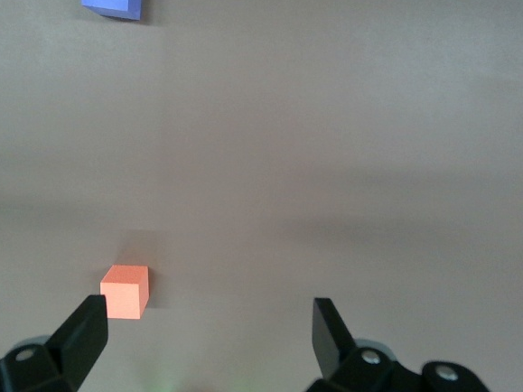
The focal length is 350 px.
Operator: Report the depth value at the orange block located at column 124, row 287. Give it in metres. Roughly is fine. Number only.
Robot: 0.54
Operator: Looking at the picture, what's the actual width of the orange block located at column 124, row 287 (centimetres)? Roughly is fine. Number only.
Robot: 8
